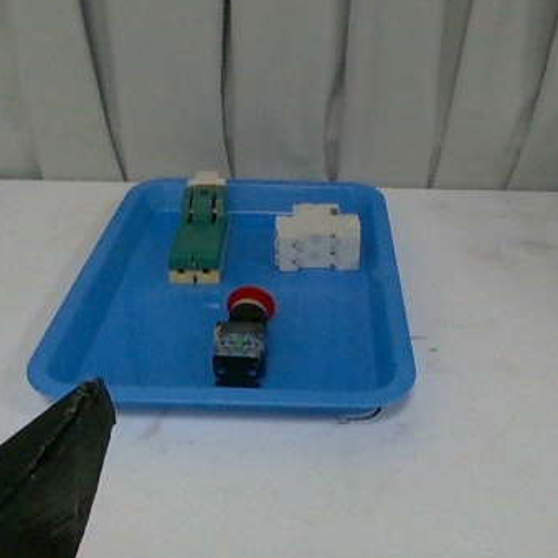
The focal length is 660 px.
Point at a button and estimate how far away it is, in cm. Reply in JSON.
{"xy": [245, 337], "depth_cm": 47.4}
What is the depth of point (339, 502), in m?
0.396
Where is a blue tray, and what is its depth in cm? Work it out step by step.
Location: (127, 322)
Edge pixels: (72, 286), (404, 304)
Size in the image = sqrt((404 - 72)^2 + (304 - 286)^2) = 332 px
True size ≈ 26.5 cm
Distance from the camera = focal length * true size / size in the image = 660 * 26.5 / 332 = 52.7 cm
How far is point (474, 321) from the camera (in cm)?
55.3
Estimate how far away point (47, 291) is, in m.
0.574
